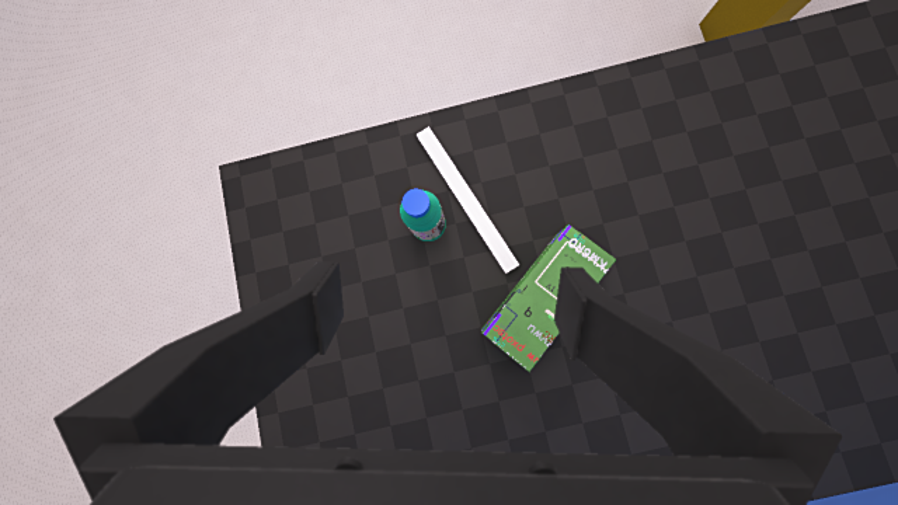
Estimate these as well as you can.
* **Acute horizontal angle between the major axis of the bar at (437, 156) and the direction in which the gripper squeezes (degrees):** 57 degrees
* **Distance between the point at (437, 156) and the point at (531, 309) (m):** 0.253 meters
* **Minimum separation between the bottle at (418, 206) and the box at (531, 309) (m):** 0.124 meters
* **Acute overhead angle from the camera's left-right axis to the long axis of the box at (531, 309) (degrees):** 51 degrees
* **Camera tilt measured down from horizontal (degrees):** 81 degrees
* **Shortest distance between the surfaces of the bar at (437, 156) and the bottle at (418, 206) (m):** 0.029 meters
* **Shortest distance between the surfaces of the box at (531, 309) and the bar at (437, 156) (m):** 0.014 meters
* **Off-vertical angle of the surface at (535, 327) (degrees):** 90 degrees
